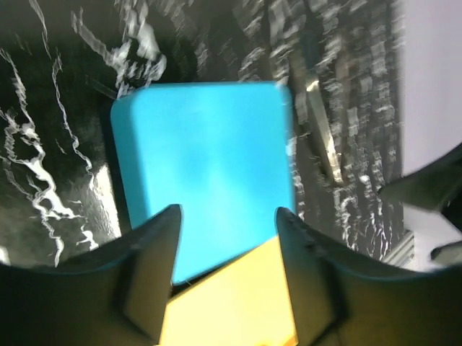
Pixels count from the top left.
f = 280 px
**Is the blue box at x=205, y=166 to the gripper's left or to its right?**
Left

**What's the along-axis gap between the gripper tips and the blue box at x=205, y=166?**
About 10.0 centimeters

